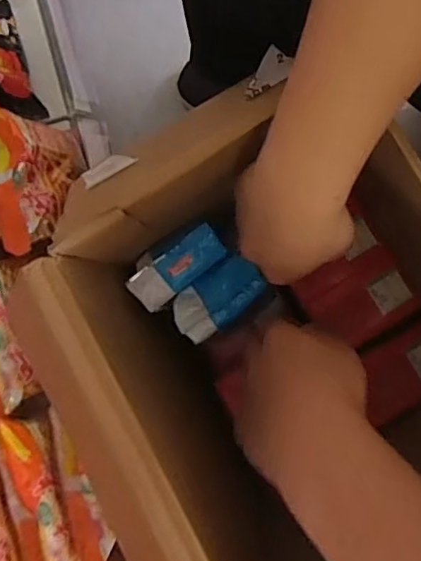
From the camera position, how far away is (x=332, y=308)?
21.62 inches

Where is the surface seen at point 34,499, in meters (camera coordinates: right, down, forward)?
(-0.129, 0.158, 0.490)

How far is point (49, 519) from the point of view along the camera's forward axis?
0.49 meters

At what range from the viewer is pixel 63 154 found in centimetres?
53.4

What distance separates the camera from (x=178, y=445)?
21.77 inches

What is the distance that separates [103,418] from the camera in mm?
377

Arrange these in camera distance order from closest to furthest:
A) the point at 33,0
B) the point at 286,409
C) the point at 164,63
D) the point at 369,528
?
the point at 369,528 → the point at 286,409 → the point at 33,0 → the point at 164,63

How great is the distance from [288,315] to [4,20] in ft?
1.49

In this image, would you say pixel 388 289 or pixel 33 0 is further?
pixel 33 0

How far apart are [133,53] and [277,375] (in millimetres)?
544

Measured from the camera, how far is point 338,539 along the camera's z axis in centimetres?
29.8

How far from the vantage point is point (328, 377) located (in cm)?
34.4

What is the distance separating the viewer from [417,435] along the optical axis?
0.53 m

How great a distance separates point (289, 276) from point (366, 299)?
0.18 metres

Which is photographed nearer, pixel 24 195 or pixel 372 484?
pixel 372 484

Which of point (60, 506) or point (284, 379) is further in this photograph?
point (60, 506)

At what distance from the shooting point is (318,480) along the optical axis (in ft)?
1.01

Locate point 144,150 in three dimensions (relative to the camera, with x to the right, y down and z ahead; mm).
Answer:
(-86, -176, 729)

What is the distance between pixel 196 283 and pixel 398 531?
276 mm

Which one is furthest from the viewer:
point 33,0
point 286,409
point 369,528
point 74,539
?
point 33,0

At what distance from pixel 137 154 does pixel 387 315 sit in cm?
38.4

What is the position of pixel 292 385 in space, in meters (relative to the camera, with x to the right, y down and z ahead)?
(0.051, 0.059, 0.348)

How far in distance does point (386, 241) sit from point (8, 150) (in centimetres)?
36.2
